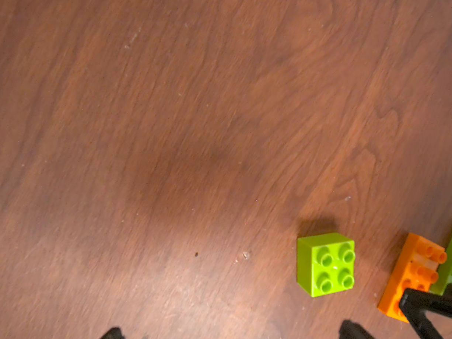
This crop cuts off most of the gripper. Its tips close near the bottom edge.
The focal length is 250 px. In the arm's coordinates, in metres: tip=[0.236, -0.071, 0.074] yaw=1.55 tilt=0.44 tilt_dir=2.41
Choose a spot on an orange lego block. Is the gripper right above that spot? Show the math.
Orange lego block: pixel (422, 255)
Where the gripper would land: (205, 262)
Gap right in the image: about 0.169 m
Gap up in the image: about -0.010 m, after correcting for the viewing angle (in raw pixels, the point is above the landing spot)
Image right, in the arm's axes = (cos(yaw), sin(yaw)) = (cos(1.55), sin(1.55)) = (0.021, 1.000)
Image up, in the arm's axes = (-sin(yaw), cos(yaw)) = (-1.000, 0.021)
Move = gap right * image right + gap up * image up = 0.169 * (0.021, 1.000) + (-0.010) * (-1.000, 0.021) = (0.014, 0.169) m
Target = tip + move = (0.236, -0.071) + (0.014, 0.169) = (0.250, 0.098) m
Distance to move = sqrt(0.014^2 + 0.169^2) = 0.170 m
Lined up (within 0.02 m)? 0.170 >= 0.02, so no
